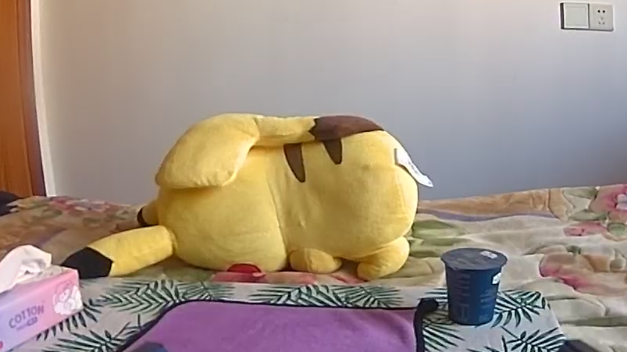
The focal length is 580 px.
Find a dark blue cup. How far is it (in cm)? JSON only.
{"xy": [473, 271], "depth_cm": 56.2}
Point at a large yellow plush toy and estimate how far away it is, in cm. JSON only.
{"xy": [269, 193], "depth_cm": 78.9}
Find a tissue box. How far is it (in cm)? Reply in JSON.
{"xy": [13, 317], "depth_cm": 50.7}
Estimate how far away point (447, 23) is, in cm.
166.6
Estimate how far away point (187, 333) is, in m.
0.558
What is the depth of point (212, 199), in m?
0.769
